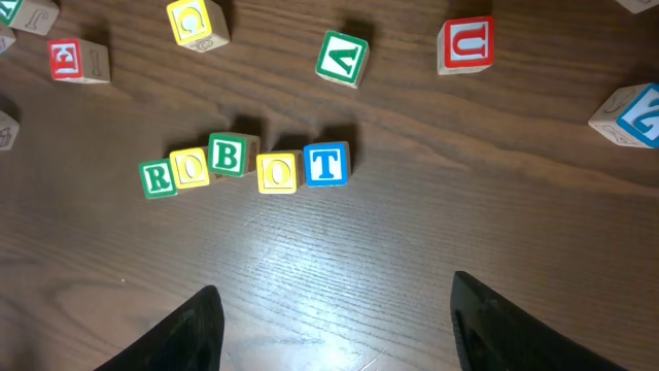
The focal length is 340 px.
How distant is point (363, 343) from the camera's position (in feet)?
0.964

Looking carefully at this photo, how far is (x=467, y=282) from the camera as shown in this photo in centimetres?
8.3

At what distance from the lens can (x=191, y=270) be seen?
313mm

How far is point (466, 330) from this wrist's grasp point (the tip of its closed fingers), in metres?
0.037

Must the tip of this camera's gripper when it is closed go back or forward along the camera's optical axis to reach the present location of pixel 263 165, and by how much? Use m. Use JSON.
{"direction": "forward", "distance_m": 0.155}

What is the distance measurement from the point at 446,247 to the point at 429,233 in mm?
17

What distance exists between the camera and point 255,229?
293 millimetres

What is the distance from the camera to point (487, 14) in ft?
0.764

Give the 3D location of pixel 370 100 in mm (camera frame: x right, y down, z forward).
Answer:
(34, -64, 257)

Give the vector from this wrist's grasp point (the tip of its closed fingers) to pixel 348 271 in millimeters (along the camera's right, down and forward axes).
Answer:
(19, 40, 190)

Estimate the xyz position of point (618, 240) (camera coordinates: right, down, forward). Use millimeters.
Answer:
(214, 42, 242)

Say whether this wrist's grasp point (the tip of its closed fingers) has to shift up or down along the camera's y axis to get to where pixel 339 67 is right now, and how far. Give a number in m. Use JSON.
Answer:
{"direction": "up", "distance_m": 0.114}

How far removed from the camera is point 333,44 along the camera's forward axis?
226 mm

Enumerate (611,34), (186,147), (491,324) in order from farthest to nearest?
(186,147)
(611,34)
(491,324)

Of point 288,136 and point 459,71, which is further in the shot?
point 288,136

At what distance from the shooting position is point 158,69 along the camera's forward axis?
28.3cm

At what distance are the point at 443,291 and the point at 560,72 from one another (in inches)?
7.22

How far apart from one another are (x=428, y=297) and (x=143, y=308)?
0.274 meters

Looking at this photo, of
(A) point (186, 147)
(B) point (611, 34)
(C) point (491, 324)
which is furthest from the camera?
(A) point (186, 147)

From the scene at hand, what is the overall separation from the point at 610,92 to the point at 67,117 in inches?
17.44

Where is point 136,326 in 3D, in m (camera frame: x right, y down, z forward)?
(-0.193, 0.144, 0.336)

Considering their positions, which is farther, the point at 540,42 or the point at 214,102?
the point at 214,102

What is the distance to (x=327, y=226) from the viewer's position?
0.281 meters

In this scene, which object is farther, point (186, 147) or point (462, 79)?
point (186, 147)

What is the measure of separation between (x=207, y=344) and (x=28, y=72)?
361mm

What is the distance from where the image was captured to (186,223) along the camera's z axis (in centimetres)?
30.4

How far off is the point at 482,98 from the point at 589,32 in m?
0.078
